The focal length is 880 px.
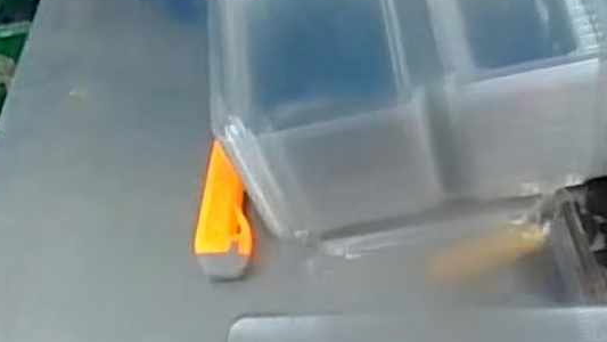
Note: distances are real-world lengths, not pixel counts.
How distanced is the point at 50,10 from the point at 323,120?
0.38 metres

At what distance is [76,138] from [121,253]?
118 millimetres

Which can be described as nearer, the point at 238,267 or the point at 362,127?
the point at 362,127

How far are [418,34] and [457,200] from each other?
12.7cm

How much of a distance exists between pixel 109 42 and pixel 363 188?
31.4 centimetres

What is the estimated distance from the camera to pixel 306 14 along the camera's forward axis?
2.012ft

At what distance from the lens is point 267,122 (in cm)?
56.3

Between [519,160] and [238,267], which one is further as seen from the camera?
[238,267]

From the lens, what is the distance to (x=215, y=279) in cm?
64.9

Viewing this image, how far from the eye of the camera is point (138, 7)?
82.6 centimetres

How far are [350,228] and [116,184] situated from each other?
20.1 centimetres

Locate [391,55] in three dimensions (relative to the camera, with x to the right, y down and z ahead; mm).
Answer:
(57, -75, 565)

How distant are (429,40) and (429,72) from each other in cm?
2.9

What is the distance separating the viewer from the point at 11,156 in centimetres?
74.7

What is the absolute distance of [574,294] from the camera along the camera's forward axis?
0.61 m

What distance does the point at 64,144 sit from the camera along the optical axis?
745mm

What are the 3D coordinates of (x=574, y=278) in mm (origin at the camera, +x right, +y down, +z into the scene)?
(191, 76, 608)

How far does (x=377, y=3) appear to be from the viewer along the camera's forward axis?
592mm

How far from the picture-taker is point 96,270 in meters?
0.68

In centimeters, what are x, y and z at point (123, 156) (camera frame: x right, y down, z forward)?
(-14.1, -1.2, 72.9)
